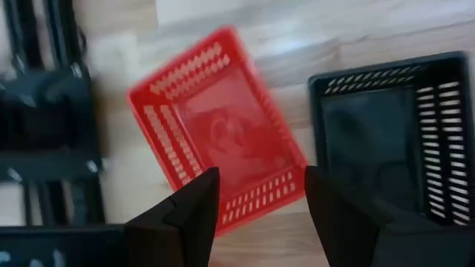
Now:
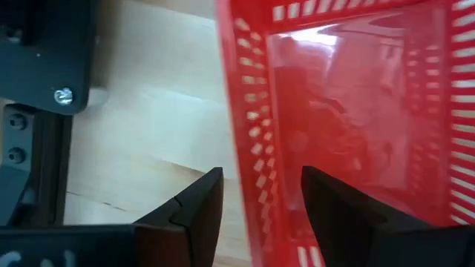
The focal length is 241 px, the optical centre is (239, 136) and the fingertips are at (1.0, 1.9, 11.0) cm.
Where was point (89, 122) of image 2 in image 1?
[108, 178]
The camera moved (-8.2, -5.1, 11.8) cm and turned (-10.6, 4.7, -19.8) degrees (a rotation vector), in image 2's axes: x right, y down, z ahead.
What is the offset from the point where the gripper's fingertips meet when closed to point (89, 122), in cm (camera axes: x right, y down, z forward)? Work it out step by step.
In image 1: (108, 178)
Lens distortion: small
With the camera's turn undone = (108, 178) rotated by (10.6, -4.7, 19.8) degrees = (82, 82)
Parallax in y = 82 − 122 = -40 px
Pixels from centre = 82 − 136 = -54 px
Depth = (focal length × move down − pixels from centre × move ahead) ÷ parallax = (241 × (-5.1) − (-54) × 11.8) ÷ (-40) = (-1229.1 − (-637.2)) ÷ (-40) = -591.9 ÷ (-40) = 14.8 cm
Right of the camera = (x − centre x) × depth ÷ focal length = (89 − 239) × 14.8 ÷ 241 = -9.2 cm
Down from the camera = (y − centre y) × depth ÷ focal length = (122 − 136) × 14.8 ÷ 241 = -0.9 cm
Offset = (right, down, depth) − fingertips = (-9.2, -0.9, 14.8) − (1.0, 1.9, 11.0) = (-10.2, -2.8, 3.8) cm
Between the fingers? no
